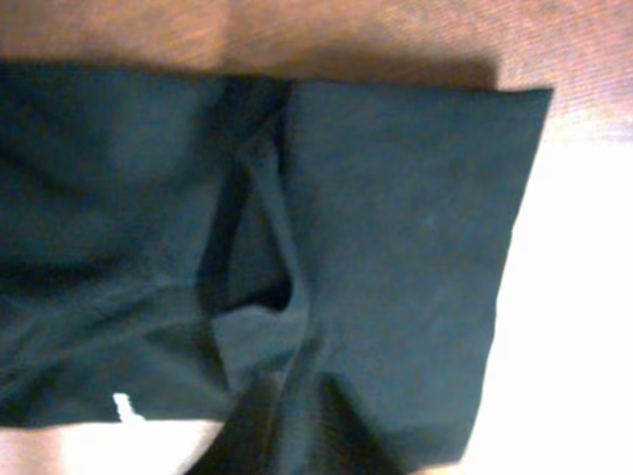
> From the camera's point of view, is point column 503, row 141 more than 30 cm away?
No
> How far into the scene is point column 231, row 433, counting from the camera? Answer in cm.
About 6.4 cm.
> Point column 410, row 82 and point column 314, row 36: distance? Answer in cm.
~5.1 cm
